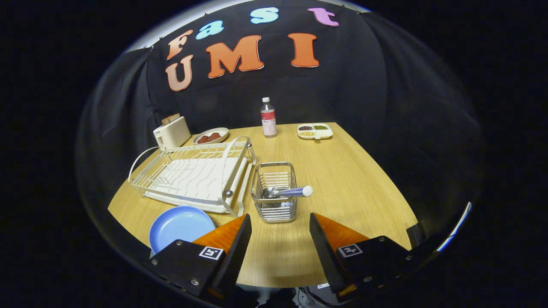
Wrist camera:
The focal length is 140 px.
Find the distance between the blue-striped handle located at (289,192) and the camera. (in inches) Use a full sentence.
The blue-striped handle located at (289,192) appears at a camera distance of 7.3 inches.

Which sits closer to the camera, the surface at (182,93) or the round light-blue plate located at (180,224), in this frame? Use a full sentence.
Depth-wise, of the surface at (182,93) and the round light-blue plate located at (180,224), the nearer is the round light-blue plate located at (180,224).

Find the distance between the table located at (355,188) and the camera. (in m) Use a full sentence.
From the lens, the table located at (355,188) is about 0.289 metres away.

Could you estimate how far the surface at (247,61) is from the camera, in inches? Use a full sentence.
The range from the camera to the surface at (247,61) is 21.8 inches.

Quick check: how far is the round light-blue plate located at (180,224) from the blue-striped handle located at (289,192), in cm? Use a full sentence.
Taking depth into account, the round light-blue plate located at (180,224) and the blue-striped handle located at (289,192) are 26.6 centimetres apart.

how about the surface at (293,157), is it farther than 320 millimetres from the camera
yes

